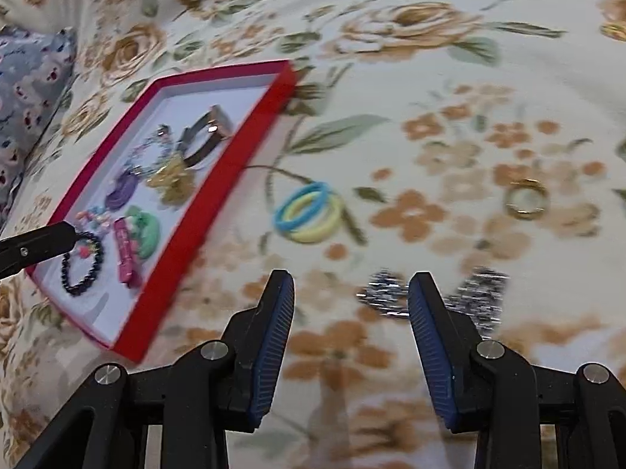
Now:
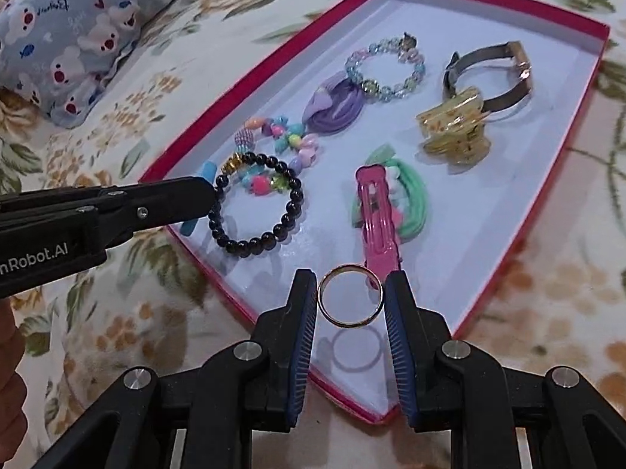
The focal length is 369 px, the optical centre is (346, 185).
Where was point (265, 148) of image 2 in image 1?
[86, 228]
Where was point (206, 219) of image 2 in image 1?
[60, 278]
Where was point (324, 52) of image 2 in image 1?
[121, 154]
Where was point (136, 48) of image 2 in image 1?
[23, 178]
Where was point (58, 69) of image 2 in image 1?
out of view
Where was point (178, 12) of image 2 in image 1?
[48, 141]
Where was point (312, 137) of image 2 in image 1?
[108, 214]
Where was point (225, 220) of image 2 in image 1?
[70, 277]
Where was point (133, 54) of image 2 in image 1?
[22, 183]
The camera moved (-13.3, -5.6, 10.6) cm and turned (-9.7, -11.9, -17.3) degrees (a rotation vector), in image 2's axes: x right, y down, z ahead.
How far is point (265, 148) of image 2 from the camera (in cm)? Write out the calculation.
Same point in image 1: (86, 228)
Lens distortion: too large to triangulate
Depth by eye ≈ 24.2 cm
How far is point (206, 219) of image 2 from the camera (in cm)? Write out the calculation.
Same point in image 1: (60, 278)
Lens distortion: too large to triangulate
Depth by eye ≈ 22.2 cm
